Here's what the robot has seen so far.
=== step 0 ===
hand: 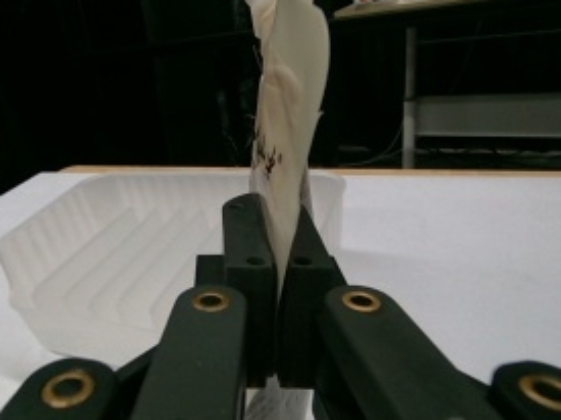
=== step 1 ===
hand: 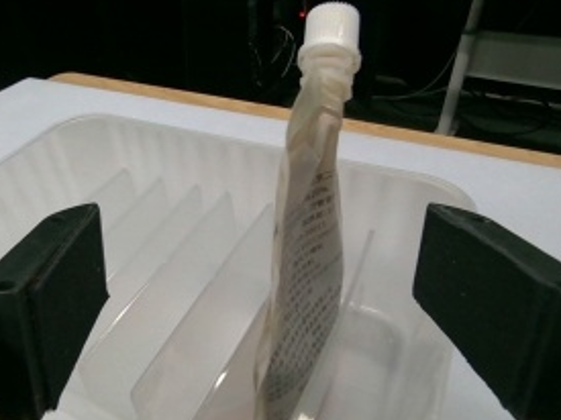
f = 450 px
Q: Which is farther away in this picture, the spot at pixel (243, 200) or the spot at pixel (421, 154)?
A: Between the spot at pixel (421, 154) and the spot at pixel (243, 200), the one that lies farther from the camera is the spot at pixel (421, 154).
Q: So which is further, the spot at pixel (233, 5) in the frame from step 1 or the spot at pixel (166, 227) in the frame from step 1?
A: Between the spot at pixel (233, 5) in the frame from step 1 and the spot at pixel (166, 227) in the frame from step 1, the object deeper in the scene is the spot at pixel (233, 5) in the frame from step 1.
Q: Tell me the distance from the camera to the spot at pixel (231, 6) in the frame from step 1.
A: Looking through the camera, the spot at pixel (231, 6) in the frame from step 1 is about 59.4 inches away.
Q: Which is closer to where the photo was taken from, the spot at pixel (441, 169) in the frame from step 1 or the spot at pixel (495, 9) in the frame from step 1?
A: From the camera's viewpoint, the closer of the spot at pixel (441, 169) in the frame from step 1 and the spot at pixel (495, 9) in the frame from step 1 is the spot at pixel (441, 169) in the frame from step 1.
